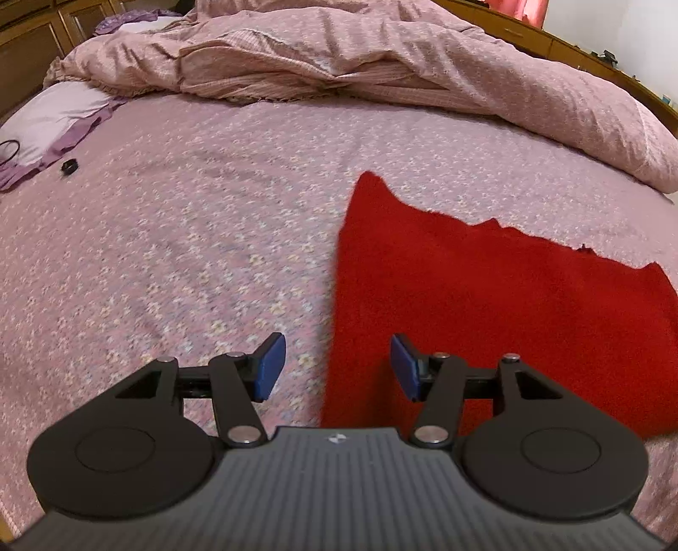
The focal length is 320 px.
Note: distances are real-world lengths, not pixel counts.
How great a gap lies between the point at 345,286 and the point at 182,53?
0.635 m

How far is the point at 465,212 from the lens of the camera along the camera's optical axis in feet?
1.148

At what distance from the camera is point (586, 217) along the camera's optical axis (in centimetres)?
38.2

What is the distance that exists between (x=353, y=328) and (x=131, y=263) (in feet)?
0.708

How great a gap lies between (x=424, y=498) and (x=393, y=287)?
182mm

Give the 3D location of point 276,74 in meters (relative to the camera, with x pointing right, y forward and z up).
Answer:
(-0.116, 0.493, 0.349)

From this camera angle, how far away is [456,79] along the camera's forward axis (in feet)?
1.591

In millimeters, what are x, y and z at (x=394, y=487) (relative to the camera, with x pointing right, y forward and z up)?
(10, 46, -39)

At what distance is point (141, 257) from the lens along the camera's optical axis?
0.259 meters

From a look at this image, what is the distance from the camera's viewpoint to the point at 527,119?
1.716ft

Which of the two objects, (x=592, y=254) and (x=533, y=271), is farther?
(x=592, y=254)

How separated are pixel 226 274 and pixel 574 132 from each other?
28.53 inches

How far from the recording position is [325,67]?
49.2 centimetres

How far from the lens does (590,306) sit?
0.206 meters

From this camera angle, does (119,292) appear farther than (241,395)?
Yes

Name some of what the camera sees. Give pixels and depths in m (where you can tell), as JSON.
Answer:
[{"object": "red garment", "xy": [487, 305]}, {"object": "bed", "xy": [190, 233], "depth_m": 0.284}]

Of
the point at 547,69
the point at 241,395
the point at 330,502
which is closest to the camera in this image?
the point at 330,502

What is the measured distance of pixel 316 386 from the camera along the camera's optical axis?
0.662 ft
